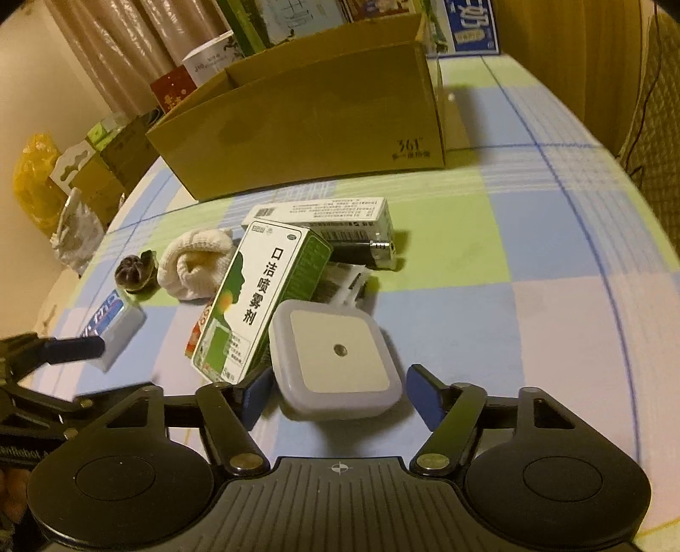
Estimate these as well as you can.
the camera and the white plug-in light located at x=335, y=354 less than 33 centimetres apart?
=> yep
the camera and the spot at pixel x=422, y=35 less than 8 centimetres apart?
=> nope
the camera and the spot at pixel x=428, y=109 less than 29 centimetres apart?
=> yep
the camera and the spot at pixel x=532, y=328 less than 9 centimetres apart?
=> nope
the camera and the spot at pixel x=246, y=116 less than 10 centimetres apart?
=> nope
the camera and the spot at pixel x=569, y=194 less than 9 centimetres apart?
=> nope
